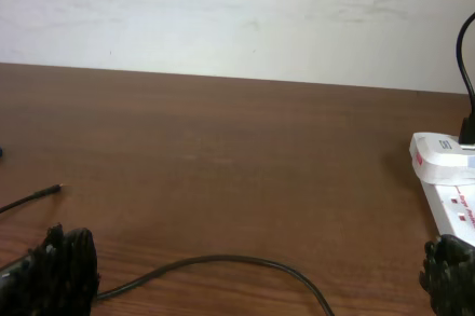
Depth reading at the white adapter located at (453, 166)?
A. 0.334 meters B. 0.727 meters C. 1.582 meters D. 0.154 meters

A

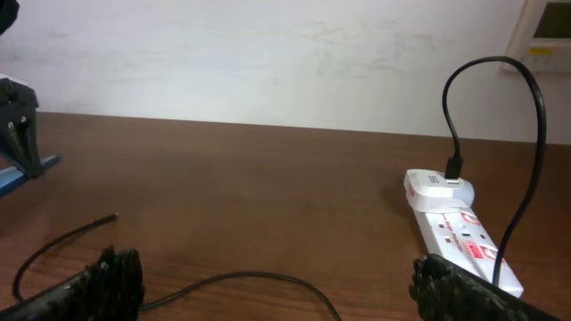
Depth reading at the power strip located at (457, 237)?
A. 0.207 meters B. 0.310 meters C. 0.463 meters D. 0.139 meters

B

